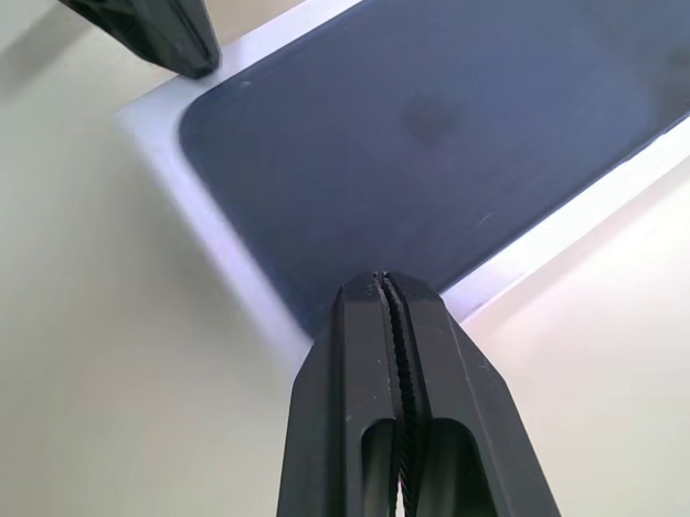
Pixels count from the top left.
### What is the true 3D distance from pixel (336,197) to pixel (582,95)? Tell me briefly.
approx 2.7in

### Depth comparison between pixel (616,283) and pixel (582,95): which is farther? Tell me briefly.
It's pixel (616,283).

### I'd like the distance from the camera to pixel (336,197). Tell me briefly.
Roughly 4.1in from the viewpoint.

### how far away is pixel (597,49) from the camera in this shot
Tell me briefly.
It's 4.5in away.

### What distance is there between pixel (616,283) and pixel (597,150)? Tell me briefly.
About 1.9in, straight-line.

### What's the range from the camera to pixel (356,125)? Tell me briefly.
Close to 4.3in.

